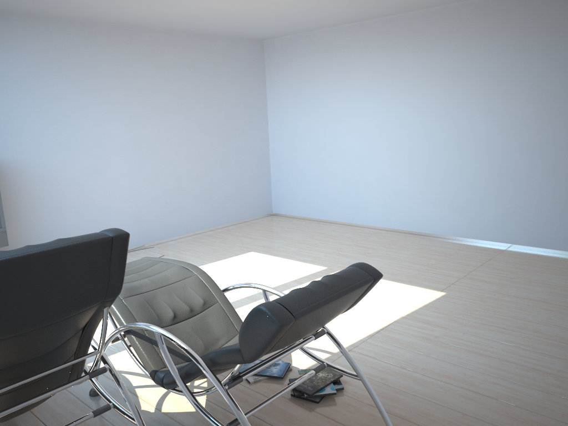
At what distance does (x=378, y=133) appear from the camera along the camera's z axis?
696 cm

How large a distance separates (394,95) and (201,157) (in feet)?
9.60

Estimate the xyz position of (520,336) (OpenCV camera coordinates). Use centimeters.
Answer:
(176, 92, 366)

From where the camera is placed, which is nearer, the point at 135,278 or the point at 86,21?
the point at 135,278

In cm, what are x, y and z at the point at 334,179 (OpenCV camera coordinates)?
(79, -52, 761)

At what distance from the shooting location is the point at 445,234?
21.4 ft

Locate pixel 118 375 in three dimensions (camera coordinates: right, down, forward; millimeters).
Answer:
(-808, 795, 2402)

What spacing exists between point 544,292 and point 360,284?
3.06 m

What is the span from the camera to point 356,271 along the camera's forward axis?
234cm

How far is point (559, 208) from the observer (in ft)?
18.2

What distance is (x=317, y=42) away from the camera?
7396 mm

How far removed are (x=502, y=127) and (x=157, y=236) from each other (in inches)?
185

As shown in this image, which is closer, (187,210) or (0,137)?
(0,137)

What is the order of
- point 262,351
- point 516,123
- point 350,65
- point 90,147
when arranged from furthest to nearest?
point 350,65 > point 90,147 > point 516,123 > point 262,351

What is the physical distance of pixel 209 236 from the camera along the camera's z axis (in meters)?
7.30

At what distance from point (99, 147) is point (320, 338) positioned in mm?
3967

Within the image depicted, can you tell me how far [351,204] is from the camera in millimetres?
7484

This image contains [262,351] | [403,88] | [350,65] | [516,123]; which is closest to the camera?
[262,351]

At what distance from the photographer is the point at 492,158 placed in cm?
596

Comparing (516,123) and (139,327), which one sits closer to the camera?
(139,327)

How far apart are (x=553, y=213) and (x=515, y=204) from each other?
416 mm

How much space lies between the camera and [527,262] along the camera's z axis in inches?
212

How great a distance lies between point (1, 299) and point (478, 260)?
16.2ft
